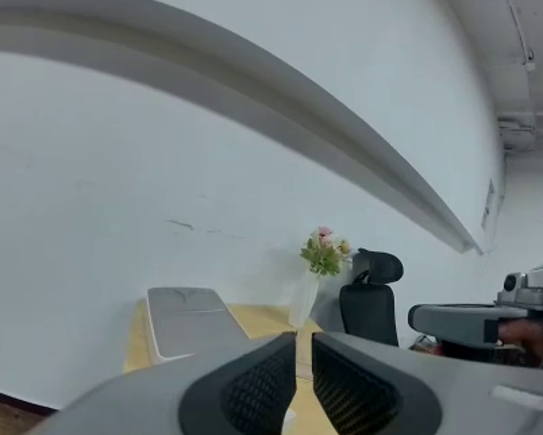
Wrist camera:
Weighing the point at (164, 196) against the point at (251, 285) for camera distance, the nearer is the point at (164, 196).
Weighing the point at (364, 388) against the point at (276, 289) for camera distance, the nearer is the point at (364, 388).
Weighing the point at (314, 253) against the point at (358, 385) for camera distance, the nearer is the point at (358, 385).
From where the picture was taken, the point at (281, 235) is about 30.7 inches away.
